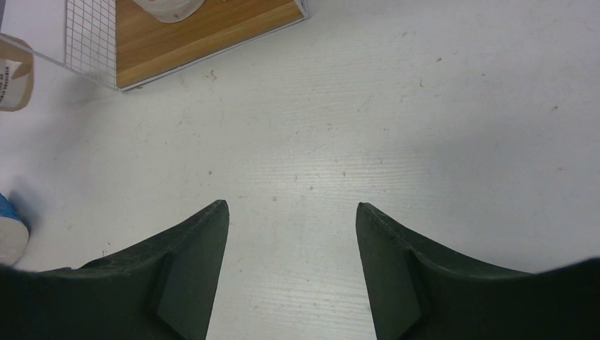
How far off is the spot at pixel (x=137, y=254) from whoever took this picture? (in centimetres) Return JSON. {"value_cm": 8.1}
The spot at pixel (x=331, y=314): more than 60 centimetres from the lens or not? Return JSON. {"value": false}
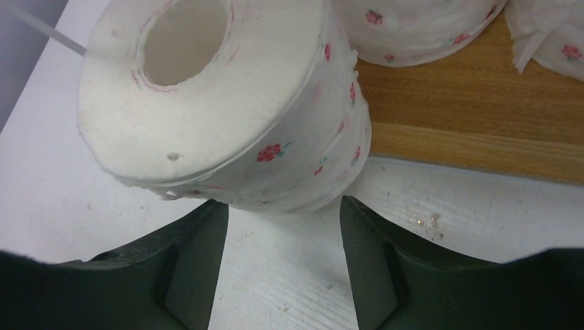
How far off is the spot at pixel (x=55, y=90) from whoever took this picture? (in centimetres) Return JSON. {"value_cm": 37.1}
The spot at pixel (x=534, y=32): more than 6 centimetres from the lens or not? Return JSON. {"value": true}
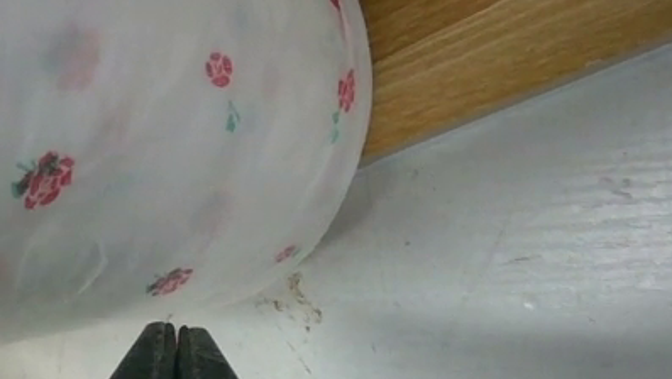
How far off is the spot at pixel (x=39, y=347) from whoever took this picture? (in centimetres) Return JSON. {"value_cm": 25.4}
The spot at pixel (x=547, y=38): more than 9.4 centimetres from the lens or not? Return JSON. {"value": true}
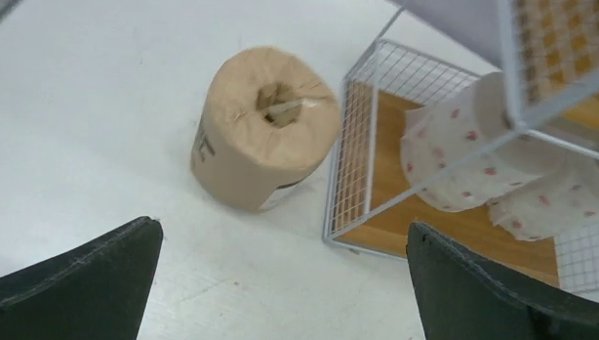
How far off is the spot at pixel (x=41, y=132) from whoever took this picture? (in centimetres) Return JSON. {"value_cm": 36.1}
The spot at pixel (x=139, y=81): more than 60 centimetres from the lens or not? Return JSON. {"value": false}
